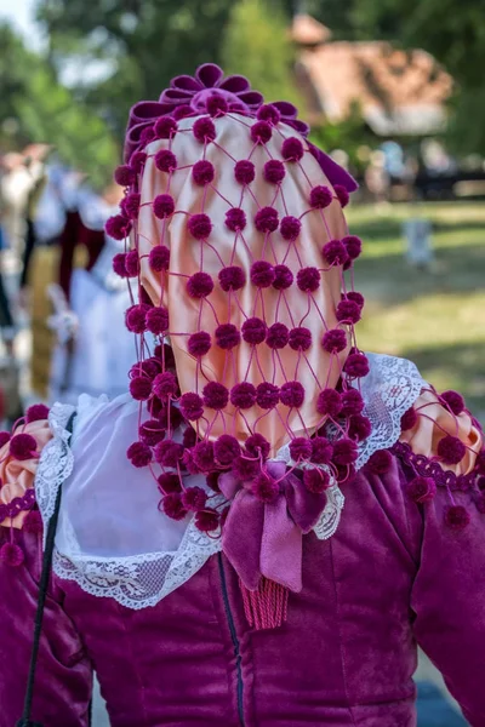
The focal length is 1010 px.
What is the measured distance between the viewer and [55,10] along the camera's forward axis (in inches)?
1433

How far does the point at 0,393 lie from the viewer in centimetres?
496

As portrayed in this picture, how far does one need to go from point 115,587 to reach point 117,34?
36.3 m

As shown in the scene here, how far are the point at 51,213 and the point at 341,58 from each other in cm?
3660

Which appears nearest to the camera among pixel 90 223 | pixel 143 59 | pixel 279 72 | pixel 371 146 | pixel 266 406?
pixel 266 406

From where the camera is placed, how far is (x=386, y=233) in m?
22.0

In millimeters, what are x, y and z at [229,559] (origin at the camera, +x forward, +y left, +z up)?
(1358, 17, -264)

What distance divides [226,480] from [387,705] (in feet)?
1.42

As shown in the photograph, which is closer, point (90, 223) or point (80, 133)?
point (90, 223)

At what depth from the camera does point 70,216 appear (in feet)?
16.3

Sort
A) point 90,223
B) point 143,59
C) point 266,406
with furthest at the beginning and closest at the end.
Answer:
point 143,59
point 90,223
point 266,406

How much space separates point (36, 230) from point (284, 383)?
14.1ft

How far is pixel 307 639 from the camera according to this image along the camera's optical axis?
1438 mm

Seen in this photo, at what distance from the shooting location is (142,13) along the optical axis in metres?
35.2

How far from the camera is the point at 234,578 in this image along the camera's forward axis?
1422 millimetres

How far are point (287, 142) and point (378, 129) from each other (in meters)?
37.7

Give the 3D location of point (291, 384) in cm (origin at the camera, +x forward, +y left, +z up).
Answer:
(137, -7, -3)

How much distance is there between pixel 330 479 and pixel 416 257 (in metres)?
14.6

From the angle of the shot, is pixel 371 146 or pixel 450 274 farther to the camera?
pixel 371 146

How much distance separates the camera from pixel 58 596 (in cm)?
145

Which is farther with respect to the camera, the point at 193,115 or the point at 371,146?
the point at 371,146

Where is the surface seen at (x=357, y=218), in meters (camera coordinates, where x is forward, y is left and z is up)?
(25.89, -2.94, 3.72)

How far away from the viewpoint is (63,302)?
482cm
